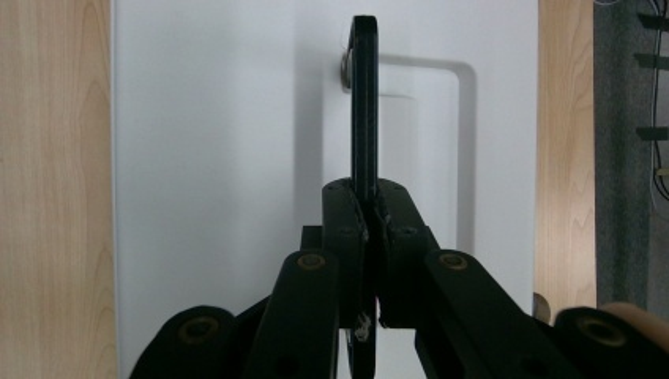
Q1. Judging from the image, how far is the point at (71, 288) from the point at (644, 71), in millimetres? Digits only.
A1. 1623

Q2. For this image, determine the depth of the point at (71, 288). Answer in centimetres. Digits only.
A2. 26

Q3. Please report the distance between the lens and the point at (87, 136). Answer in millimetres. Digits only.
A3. 258

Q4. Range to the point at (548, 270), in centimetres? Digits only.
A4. 35

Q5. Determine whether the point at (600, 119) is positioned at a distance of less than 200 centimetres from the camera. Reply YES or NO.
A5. YES

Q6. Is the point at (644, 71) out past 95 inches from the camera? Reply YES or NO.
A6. NO

